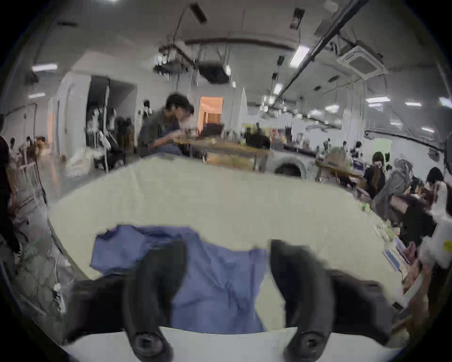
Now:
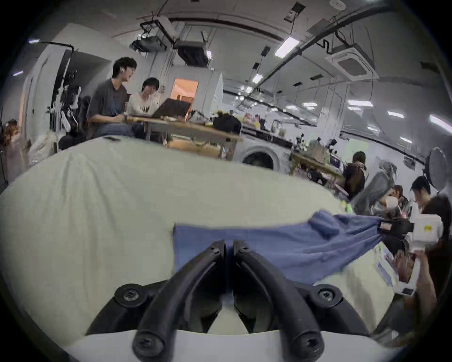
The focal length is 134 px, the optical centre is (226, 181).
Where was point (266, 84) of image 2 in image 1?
[287, 92]
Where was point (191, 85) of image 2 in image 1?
[216, 102]
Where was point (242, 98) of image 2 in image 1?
[266, 109]
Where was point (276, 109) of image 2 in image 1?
[301, 116]
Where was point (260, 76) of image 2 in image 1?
[281, 85]
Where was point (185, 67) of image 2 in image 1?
[208, 86]
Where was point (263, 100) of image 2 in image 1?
[286, 108]
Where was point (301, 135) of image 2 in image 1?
[328, 140]
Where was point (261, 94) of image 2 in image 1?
[284, 103]
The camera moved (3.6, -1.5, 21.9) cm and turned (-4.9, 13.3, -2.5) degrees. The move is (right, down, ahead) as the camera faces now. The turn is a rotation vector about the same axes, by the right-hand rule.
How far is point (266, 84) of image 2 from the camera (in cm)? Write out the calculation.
Match in image 1: (287, 92)
Lens distortion: too large to triangulate
Depth by eye ≈ 648.5 cm
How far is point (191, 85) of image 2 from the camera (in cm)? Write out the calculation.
Match in image 1: (216, 102)
Lens distortion: too large to triangulate
Depth by eye ≈ 480.8 cm
